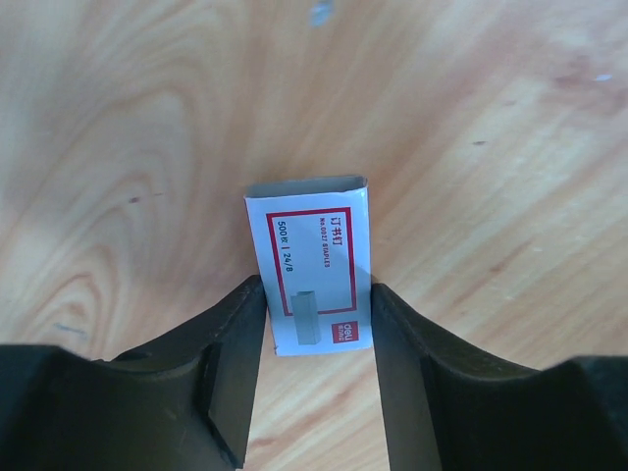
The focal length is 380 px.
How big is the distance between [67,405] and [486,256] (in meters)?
0.138

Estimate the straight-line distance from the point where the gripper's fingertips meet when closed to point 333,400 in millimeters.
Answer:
71

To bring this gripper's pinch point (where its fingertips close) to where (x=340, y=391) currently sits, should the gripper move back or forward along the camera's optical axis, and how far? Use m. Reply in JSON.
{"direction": "forward", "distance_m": 0.033}

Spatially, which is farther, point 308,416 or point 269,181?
point 308,416

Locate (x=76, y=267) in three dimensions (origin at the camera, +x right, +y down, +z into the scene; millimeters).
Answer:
(-95, 11, 148)

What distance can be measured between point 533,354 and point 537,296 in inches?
1.32

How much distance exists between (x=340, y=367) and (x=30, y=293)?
135 millimetres

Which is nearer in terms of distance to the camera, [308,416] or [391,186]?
[391,186]

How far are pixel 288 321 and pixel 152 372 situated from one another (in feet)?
0.308

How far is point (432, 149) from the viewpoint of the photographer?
12.3cm

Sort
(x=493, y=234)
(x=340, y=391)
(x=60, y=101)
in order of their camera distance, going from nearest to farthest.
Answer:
(x=60, y=101), (x=493, y=234), (x=340, y=391)

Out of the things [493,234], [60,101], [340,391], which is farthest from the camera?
[340,391]

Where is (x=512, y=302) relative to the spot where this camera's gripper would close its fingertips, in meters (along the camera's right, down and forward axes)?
(0.079, 0.007, 0.005)

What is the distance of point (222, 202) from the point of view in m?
0.134

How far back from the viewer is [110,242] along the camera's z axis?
143mm

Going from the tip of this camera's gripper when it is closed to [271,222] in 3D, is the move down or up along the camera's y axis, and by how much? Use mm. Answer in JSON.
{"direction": "up", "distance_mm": 24}

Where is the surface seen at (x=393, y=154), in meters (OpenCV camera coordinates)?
(0.024, -0.027, 0.125)

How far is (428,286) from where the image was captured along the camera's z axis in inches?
5.94

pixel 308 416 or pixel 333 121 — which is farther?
pixel 308 416

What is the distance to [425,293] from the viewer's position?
15.3 cm

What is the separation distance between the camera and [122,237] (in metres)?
0.142

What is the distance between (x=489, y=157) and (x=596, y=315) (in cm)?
9.0

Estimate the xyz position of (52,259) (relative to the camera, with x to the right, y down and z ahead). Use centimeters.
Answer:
(-10.4, 0.8, 14.7)

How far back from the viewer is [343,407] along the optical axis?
0.620ft

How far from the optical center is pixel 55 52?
110 millimetres

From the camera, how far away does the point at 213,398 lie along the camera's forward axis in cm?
7.8

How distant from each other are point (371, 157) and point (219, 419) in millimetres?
87
